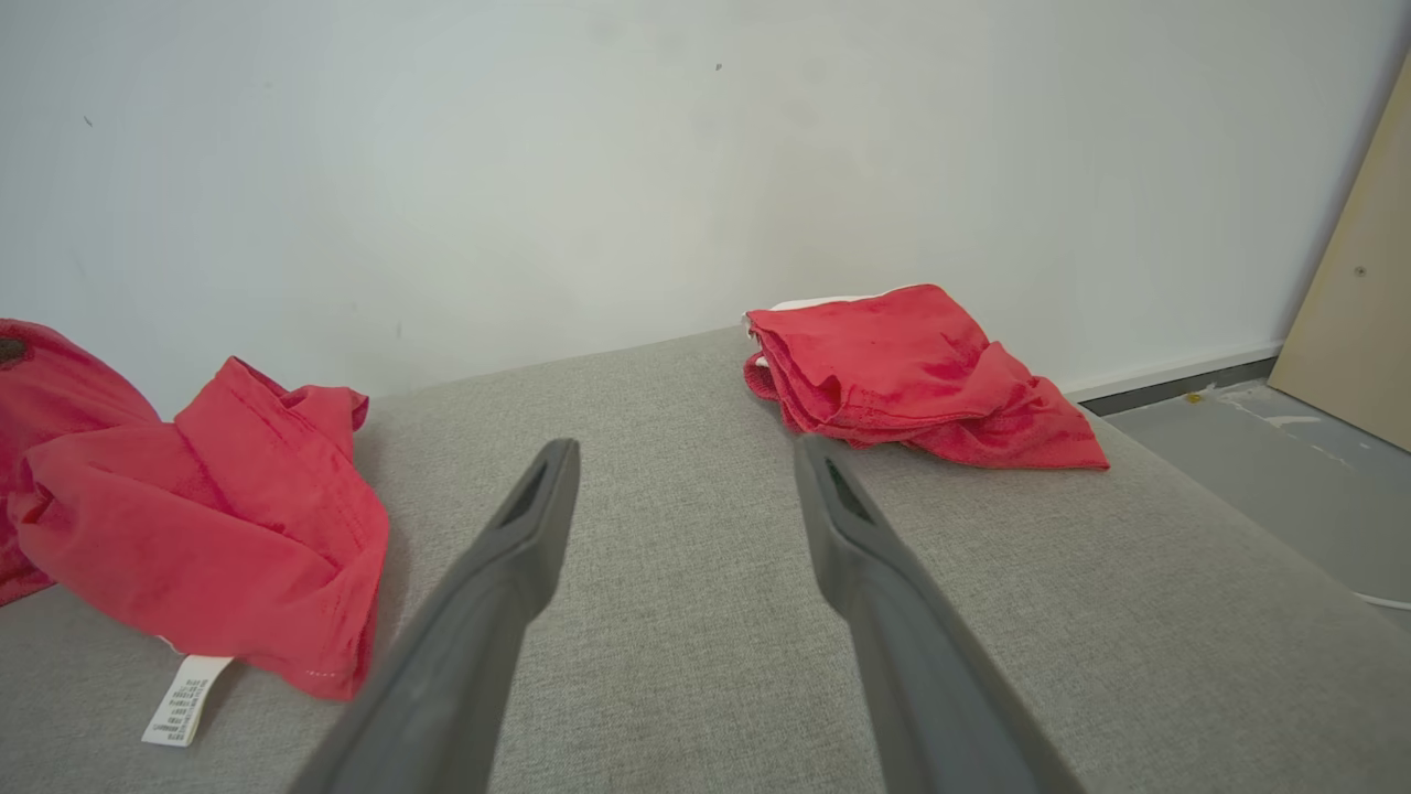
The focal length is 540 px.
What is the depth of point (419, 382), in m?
0.615
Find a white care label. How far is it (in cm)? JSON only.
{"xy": [179, 712], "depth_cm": 19.4}
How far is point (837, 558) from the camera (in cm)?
8.4
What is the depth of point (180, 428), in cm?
28.7
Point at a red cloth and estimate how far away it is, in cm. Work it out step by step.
Position in the image: (889, 371)
Edge pixels: (759, 345), (1059, 391)
Size in pixels = √((1059 - 759)² + (391 - 345)²) = 304 px
Actual size ≈ 16.7 cm
Depth = focal length · actual size / size in pixels = 540 · 16.7 / 304 = 29.7 cm
